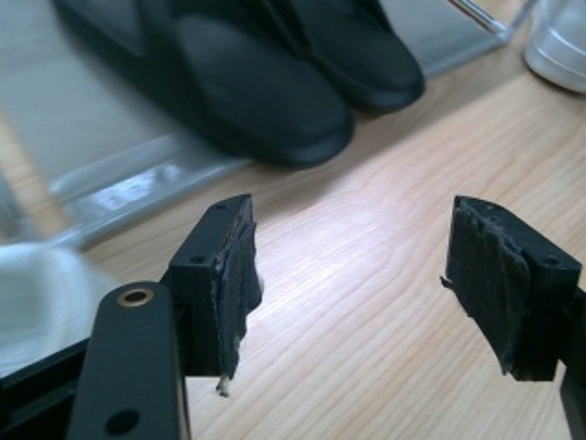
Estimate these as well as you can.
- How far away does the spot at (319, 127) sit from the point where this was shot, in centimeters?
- 24.1 centimeters.
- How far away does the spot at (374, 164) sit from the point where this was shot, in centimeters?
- 28.6 centimeters.
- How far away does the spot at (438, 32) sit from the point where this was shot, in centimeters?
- 39.2 centimeters.
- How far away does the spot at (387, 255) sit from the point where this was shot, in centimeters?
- 24.7 centimeters.
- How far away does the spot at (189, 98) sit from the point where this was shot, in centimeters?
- 24.0 centimeters.
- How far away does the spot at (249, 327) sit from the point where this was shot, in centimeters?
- 20.9 centimeters.
